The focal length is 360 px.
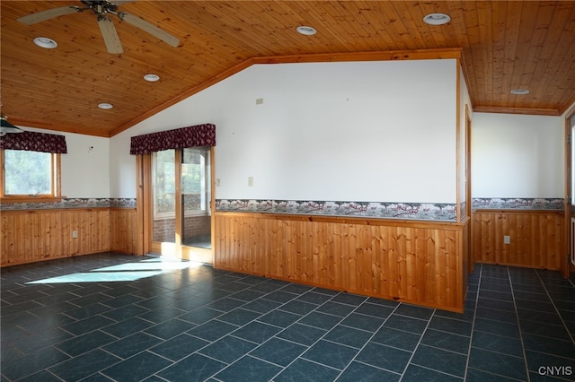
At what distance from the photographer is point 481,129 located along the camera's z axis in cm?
578

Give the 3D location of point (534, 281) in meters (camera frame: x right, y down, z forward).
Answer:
(3.18, 1.16, 4.66)

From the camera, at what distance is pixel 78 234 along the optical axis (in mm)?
6629

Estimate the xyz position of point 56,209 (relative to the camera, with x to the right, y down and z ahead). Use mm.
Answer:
(-4050, 322, 6332)

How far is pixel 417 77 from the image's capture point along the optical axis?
384 cm

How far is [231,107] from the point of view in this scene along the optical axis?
5316mm

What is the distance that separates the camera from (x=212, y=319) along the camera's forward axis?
3.33 metres

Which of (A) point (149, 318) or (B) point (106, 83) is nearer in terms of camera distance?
(A) point (149, 318)

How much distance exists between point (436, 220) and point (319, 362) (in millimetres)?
1983

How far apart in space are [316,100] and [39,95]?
395 centimetres

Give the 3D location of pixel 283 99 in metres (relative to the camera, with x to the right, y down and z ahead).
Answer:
(-0.05, -1.22, 4.80)

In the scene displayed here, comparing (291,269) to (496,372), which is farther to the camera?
(291,269)

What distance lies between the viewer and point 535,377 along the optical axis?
2307 mm

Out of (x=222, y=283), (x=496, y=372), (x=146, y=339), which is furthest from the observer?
(x=222, y=283)

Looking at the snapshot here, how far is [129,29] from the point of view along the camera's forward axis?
3883 mm

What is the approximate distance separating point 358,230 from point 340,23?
86.2 inches

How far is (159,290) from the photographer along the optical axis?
13.9ft

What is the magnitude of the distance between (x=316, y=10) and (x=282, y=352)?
2.89 meters

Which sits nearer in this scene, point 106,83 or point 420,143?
point 420,143

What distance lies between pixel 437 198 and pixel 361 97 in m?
1.42

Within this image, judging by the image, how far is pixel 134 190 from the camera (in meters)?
6.64

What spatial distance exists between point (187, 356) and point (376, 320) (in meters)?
1.70

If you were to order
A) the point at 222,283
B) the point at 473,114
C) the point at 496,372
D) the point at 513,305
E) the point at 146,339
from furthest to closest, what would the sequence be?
the point at 473,114 → the point at 222,283 → the point at 513,305 → the point at 146,339 → the point at 496,372
